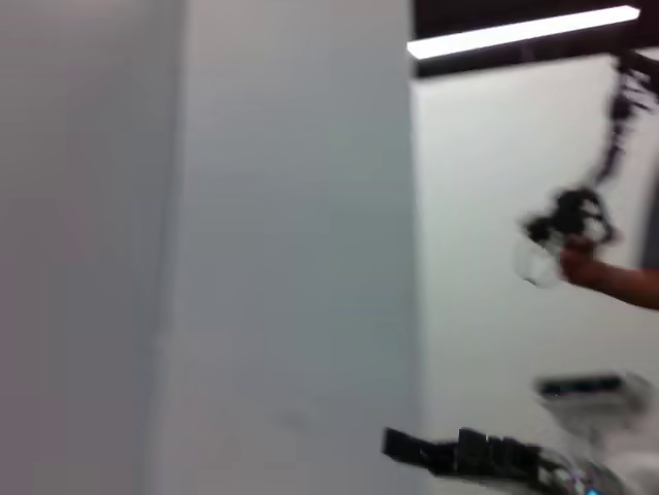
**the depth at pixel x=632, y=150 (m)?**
In camera coordinates, pixel x=632, y=150 has a depth of 1.8 m.

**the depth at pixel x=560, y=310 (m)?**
In camera coordinates, pixel x=560, y=310 has a depth of 1.8 m.

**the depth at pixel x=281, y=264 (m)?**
In camera coordinates, pixel x=281, y=264 has a depth of 0.8 m.

